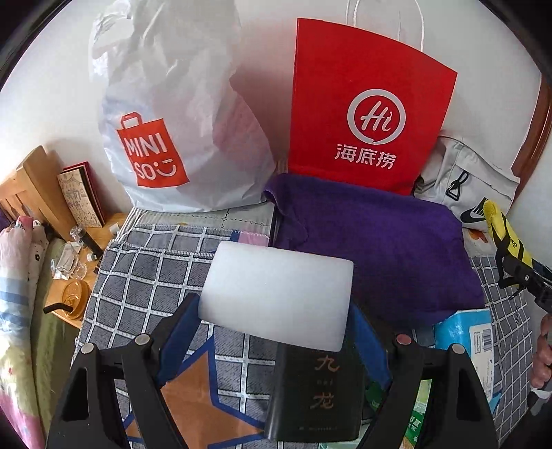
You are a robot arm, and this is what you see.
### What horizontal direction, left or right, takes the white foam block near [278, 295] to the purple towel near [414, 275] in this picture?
Right

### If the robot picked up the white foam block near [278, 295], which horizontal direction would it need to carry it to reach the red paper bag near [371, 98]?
Right

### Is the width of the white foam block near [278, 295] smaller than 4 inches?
Yes

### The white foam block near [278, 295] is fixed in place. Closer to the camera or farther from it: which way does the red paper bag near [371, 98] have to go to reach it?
Closer

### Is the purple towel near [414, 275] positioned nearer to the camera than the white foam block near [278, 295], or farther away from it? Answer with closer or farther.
Farther

